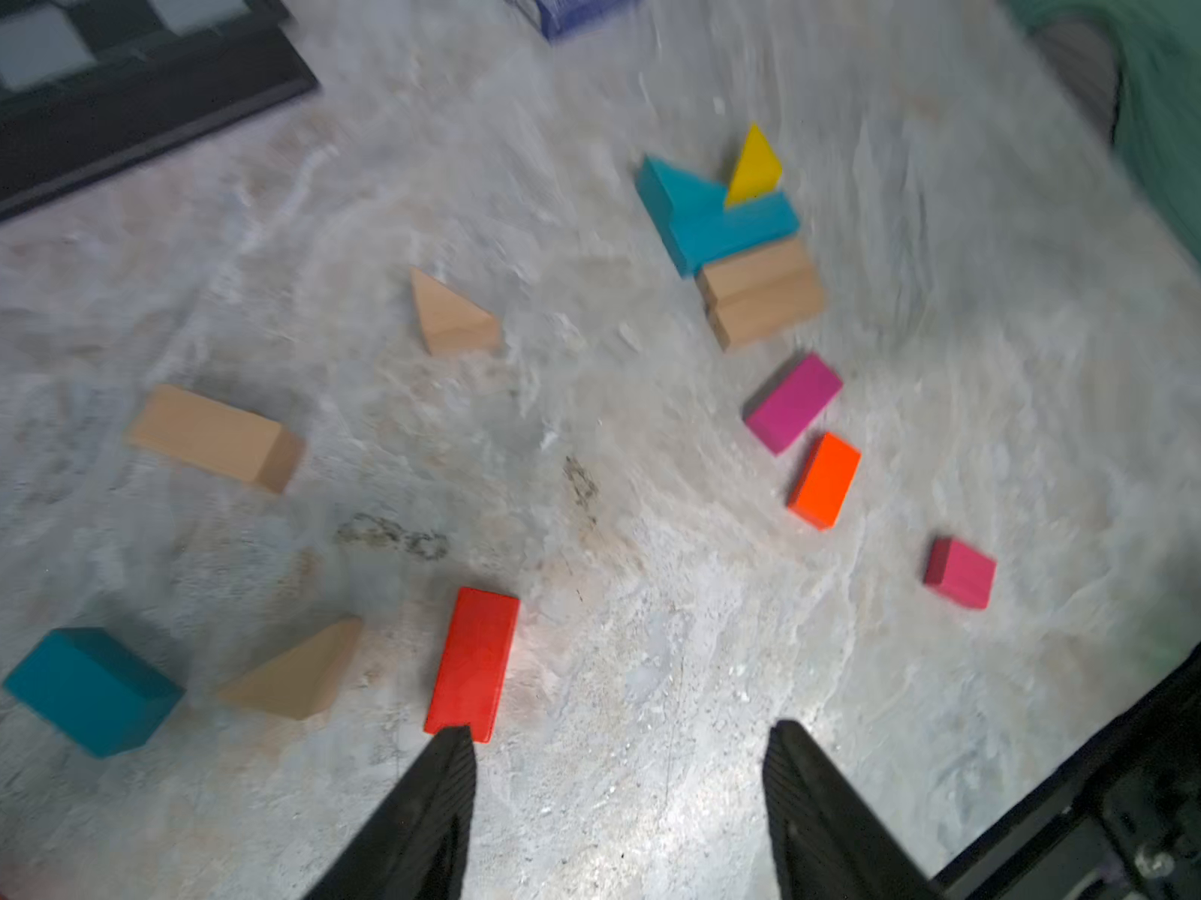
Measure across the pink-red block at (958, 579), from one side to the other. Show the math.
True size ≈ 3.2 cm
Edge pixels: (952, 600), (970, 546)
Apparent size = √((970 - 952)² + (600 - 546)²) = 57 px
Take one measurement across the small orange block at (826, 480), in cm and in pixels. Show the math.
True size ≈ 5.2 cm
Edge pixels: (808, 521), (844, 442)
Apparent size = √((844 - 808)² + (521 - 442)²) = 87 px
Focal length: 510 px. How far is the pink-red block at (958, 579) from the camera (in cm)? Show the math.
Distance from the camera = focal length · true size / apparent size = 510 · 3.2 / 57 = 28.6 cm
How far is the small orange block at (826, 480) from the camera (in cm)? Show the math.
Distance from the camera = focal length · true size / apparent size = 510 · 5.2 / 87 = 30.5 cm
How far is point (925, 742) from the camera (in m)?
0.28
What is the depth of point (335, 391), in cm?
27.4
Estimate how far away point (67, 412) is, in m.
0.25
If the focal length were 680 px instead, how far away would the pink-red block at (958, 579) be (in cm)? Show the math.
Distance from the camera = focal length · true size / apparent size = 680 · 3.2 / 57 = 38.2 cm
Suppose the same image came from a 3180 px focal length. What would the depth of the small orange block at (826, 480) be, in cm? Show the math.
Distance from the camera = focal length · true size / apparent size = 3180 · 5.2 / 87 = 190.1 cm
